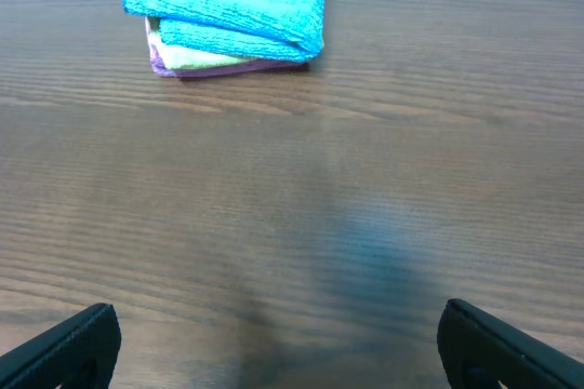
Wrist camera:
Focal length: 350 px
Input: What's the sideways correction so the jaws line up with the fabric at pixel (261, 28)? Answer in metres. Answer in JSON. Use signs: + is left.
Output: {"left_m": 0.008}
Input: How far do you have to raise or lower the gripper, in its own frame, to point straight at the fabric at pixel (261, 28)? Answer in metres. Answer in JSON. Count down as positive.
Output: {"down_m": -0.069}
